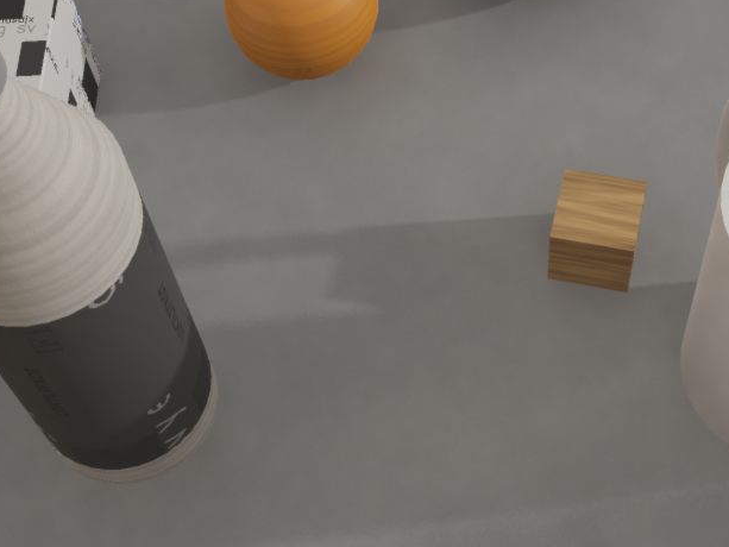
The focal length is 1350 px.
Looking at this photo, is the spot at pixel (152,181) or the spot at pixel (421,521) farther from where the picture was taken? Reply in plain English.
Measured from the camera, the farther of the spot at pixel (152,181) and the spot at pixel (421,521) is the spot at pixel (152,181).
How far into the scene is the block at (596,230), counting from the camera? Reply in plain English.
The z-distance from the camera to the block at (596,230) is 507 mm.
I'd like to know the distance between the block at (596,230) and the spot at pixel (635,523). Reply in plain English.
The segment joining the block at (596,230) and the spot at pixel (635,523) has a length of 109 mm.
Could you check if the spot at pixel (30,250) is closer to the camera than 200 mm? Answer yes or no.
No
How far into the scene is the spot at pixel (365,382), counting from the camera? Reply in plain English.
Measured from the camera, the spot at pixel (365,382) is 519 mm away.
